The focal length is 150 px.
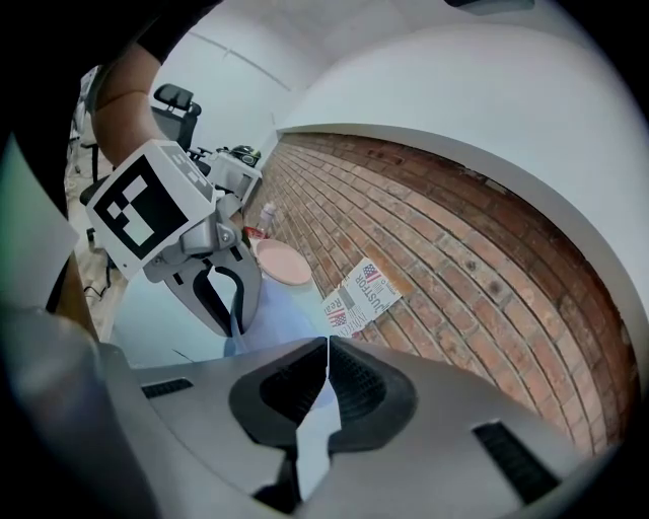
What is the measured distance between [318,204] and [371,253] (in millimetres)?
482

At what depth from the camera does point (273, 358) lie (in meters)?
0.07

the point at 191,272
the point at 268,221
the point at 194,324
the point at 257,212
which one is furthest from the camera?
the point at 257,212

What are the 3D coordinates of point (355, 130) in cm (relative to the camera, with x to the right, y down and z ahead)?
(15.6, -68.9, 66.6)

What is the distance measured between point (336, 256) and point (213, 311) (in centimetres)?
55.8

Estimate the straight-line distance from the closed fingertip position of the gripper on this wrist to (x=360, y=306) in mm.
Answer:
415

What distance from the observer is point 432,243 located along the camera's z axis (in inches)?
16.22

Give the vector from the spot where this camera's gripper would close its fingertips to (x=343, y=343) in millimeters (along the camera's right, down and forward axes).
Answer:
(19, 4, -10)

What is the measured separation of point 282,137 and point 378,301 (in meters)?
2.92

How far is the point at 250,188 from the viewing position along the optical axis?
6.504ft

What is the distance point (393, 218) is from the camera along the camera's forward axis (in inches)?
20.53

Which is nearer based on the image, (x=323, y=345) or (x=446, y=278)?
(x=323, y=345)

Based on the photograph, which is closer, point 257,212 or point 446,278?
point 446,278

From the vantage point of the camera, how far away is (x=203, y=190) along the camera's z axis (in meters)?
0.09

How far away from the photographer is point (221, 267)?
130 mm

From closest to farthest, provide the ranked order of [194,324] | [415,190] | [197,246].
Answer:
[197,246], [194,324], [415,190]

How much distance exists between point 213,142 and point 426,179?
3.24 m

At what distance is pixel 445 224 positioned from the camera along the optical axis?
39.3cm

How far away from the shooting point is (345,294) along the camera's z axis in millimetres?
543

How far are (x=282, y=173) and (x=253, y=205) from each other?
748 mm

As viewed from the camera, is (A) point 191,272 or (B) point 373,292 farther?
(B) point 373,292

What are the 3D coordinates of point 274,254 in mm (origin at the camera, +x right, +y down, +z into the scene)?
(-225, -21, 646)

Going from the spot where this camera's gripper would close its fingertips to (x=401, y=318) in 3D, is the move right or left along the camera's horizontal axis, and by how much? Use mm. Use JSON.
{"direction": "right", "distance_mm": 236}

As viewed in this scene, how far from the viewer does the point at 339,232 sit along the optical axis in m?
0.69

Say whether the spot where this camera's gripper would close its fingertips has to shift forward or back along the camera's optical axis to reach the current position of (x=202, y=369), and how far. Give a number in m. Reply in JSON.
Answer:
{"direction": "back", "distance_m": 0.059}

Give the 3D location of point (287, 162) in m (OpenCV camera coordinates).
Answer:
(-0.421, -1.058, 1.483)

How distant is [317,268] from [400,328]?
445mm
